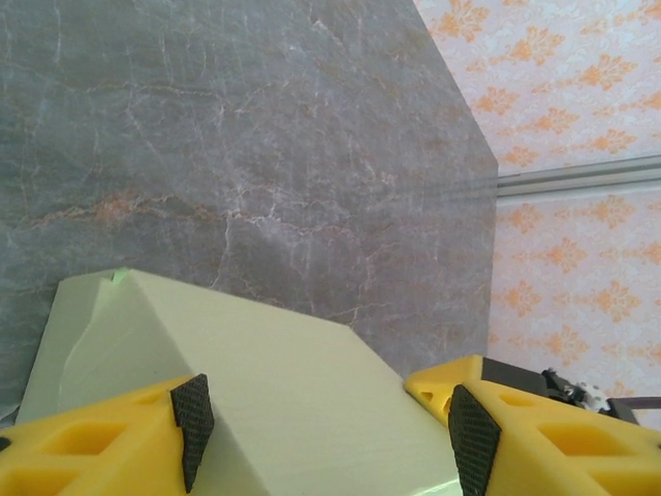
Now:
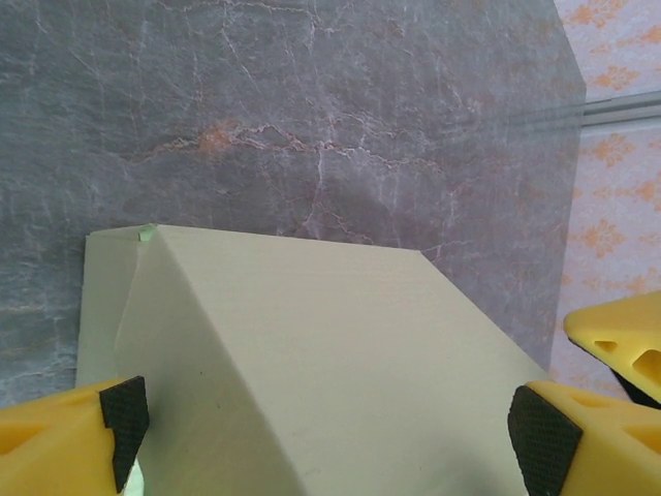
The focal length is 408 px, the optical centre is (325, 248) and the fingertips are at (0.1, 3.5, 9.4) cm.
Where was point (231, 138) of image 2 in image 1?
[132, 207]
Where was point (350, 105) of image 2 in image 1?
[260, 178]
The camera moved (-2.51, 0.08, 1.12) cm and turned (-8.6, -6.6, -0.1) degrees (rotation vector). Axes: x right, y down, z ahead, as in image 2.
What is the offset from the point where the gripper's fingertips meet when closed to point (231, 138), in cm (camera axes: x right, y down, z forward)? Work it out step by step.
Match in image 1: (132, 207)
Lens distortion: small
Corrected for the turn = (132, 207) rotated by (8.6, 6.6, 0.1) degrees = (183, 147)
Parallax in x = 183 - 231 = -48 px
Pixels from centre = 183 - 325 = -142 px
Depth = (focal length * move right - pixels from centre * move ahead) / parallax = (408 * (-2.51) - (-142) * 1.12) / (-48) = (-1024.08 - (-159.04)) / (-48) = -865.04 / (-48) = 18.0 cm
Right of the camera = (x - centre x) * depth / focal length = (231 - 325) * 18.0 / 408 = -4.1 cm
Down from the camera = (y - centre y) * depth / focal length = (138 - 248) * 18.0 / 408 = -4.9 cm
Offset = (right, down, depth) - fingertips = (-4.1, -4.9, 18.0) - (0.1, 3.5, 9.4) = (-4.2, -8.4, 8.6) cm
Would the fingertips close on that exact spot? no
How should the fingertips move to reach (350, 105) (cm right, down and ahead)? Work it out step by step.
Match in image 1: (260, 178)
Lens distortion: small
Corrected for the turn = (260, 178) rotated by (8.6, 6.6, 0.1) degrees = (306, 114)
Parallax in x = 306 - 350 = -44 px
Pixels from centre = 306 - 325 = -19 px
Depth = (focal length * move right - pixels from centre * move ahead) / parallax = (408 * (-2.51) - (-19) * 1.12) / (-44) = (-1024.08 - (-21.28)) / (-44) = -1002.8 / (-44) = 22.8 cm
Right of the camera = (x - centre x) * depth / focal length = (350 - 325) * 22.8 / 408 = 1.4 cm
Down from the camera = (y - centre y) * depth / focal length = (105 - 248) * 22.8 / 408 = -8.0 cm
Offset = (right, down, depth) - fingertips = (1.4, -8.0, 22.8) - (0.1, 3.5, 9.4) = (1.3, -11.5, 13.4) cm
Would the fingertips close on that exact spot? no
